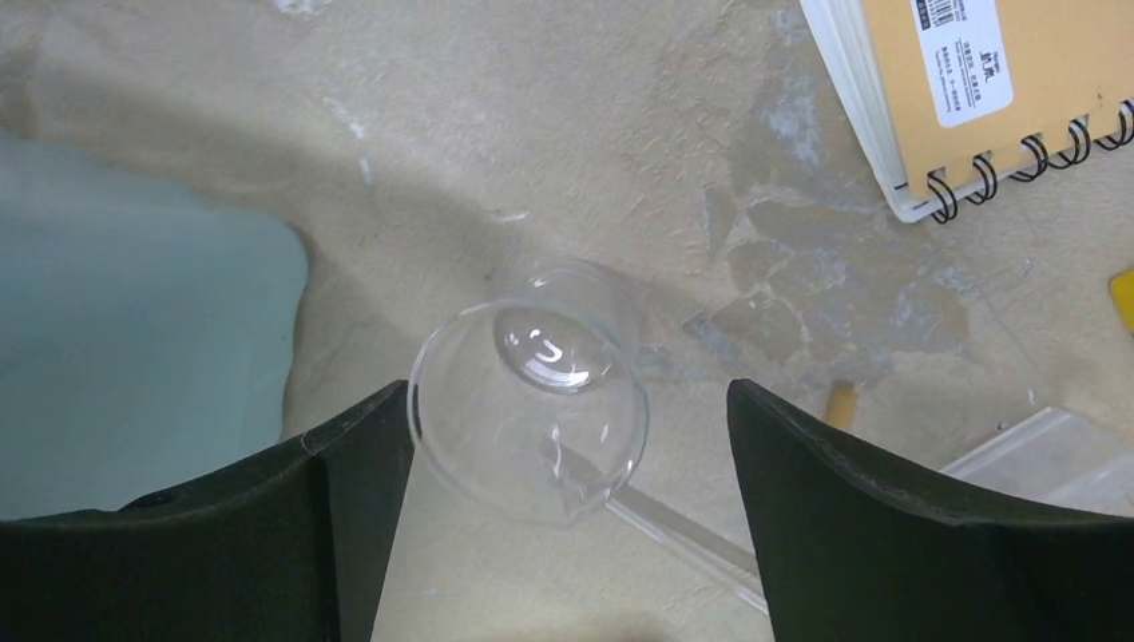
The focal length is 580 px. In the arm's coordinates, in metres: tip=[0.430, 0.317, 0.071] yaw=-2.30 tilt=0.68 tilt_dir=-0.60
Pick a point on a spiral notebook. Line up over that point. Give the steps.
Spiral notebook: at (986, 83)
Going straight down, the gripper lands at: (588, 342)
Error right in the picture ~ 0.109 m
Error up in the picture ~ 0.079 m
Picture right, in the arm's axes = (cos(yaw), sin(yaw)) = (cos(-2.30), sin(-2.30)) = (-0.666, -0.746)
Picture up, in the arm's axes = (-sin(yaw), cos(yaw)) = (0.746, -0.666)
Move = error right * picture right + error up * picture up = 0.109 * (-0.666, -0.746) + 0.079 * (0.746, -0.666) = (-0.014, -0.134) m
New position = tip + move = (0.430, 0.317) + (-0.014, -0.134) = (0.416, 0.183) m
Distance to move = sqrt((-0.014)**2 + (-0.134)**2) = 0.135 m
Already lined up (within 0.02 m)? 0.135 >= 0.02, so no
